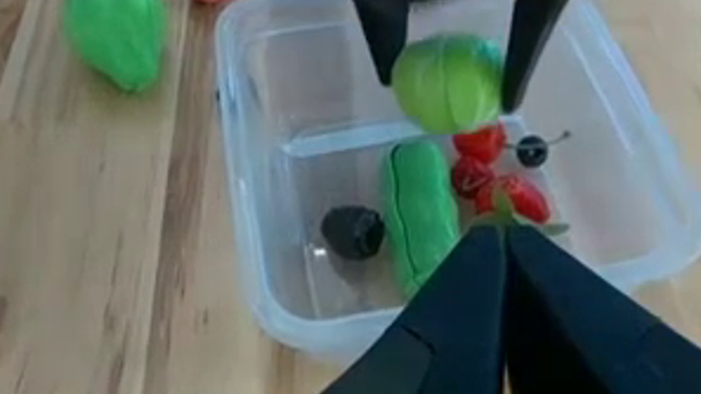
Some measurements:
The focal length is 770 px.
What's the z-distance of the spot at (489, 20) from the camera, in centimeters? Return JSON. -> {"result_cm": 37.5}
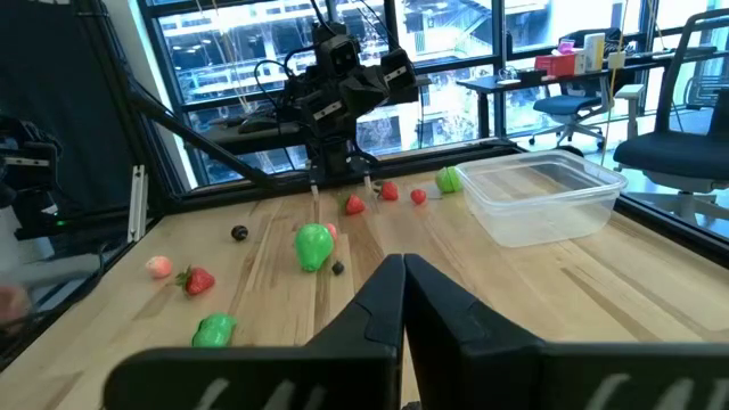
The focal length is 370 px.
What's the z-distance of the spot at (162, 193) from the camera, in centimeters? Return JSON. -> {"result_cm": 71.7}
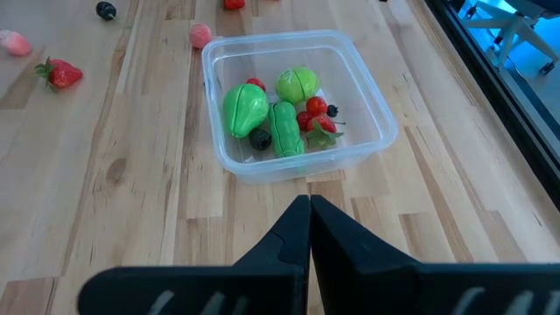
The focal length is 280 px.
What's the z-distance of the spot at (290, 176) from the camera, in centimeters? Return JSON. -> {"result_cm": 30.6}
